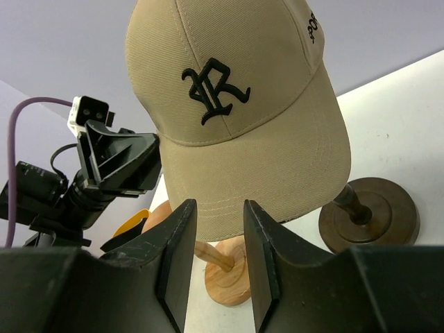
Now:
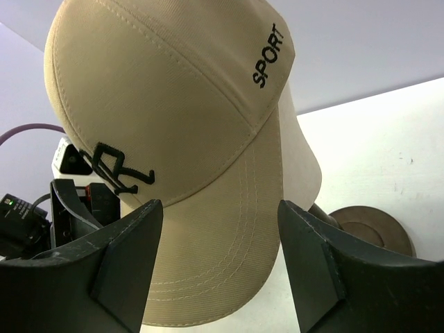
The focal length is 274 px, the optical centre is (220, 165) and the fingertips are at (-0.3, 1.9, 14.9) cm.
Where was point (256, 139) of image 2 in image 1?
[313, 79]
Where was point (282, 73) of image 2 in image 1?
[321, 39]
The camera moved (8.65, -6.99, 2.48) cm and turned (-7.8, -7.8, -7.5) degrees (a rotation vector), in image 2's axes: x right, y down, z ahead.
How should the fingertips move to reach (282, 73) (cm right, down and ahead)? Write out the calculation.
Match in image 1: (321, 39)
Lens distortion: small
Without the rotation = (321, 39) rotated by (7.8, 7.8, 7.5) degrees = (397, -1)
Shift in x = 397 - 282 = 115 px
Pixels from centre = 397 - 220 = 177 px
Depth = (focal length * move right - pixels from centre * move ahead) / shift = (274 * 8.65 - 177 * 2.48) / 115 = (2370.1 - 438.96) / 115 = 1931.14 / 115 = 16.8 cm
Right of the camera = (x - centre x) * depth / focal length = (282 - 220) * 16.8 / 274 = 3.8 cm
Down from the camera = (y - centre y) * depth / focal length = (73 - 165) * 16.8 / 274 = -5.6 cm
From the fingertips = (right, down, depth) - fingertips = (3.8, -5.6, 16.8) - (-0.3, 1.9, 14.9) = (4.1, -7.5, 1.9) cm
Would closing now pinch that exact spot? no
